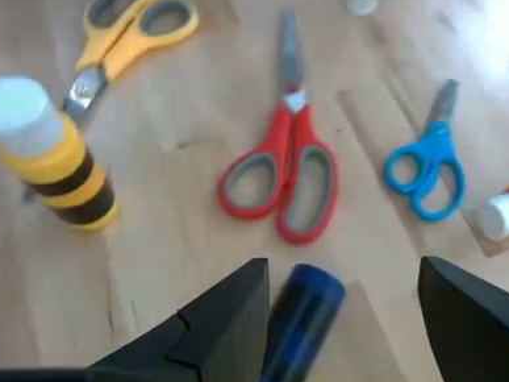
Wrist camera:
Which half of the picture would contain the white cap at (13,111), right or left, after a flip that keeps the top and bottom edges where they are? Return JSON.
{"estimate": "right"}
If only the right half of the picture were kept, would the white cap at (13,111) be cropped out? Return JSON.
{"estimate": "yes"}
